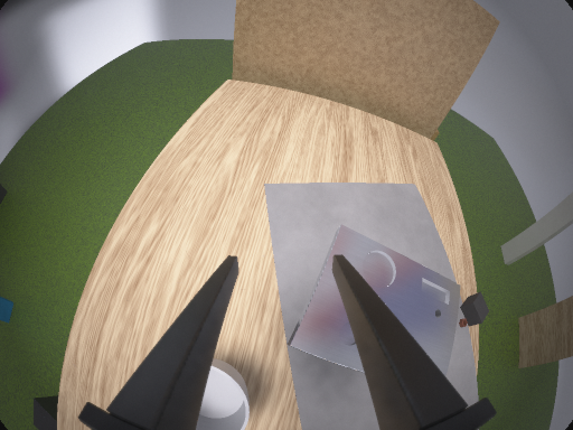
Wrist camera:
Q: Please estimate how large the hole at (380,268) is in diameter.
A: 0.05 metres.
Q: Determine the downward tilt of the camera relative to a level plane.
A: 57 deg.
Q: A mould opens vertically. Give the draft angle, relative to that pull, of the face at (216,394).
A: 90 deg.
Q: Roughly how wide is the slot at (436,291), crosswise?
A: 0.02 metres.
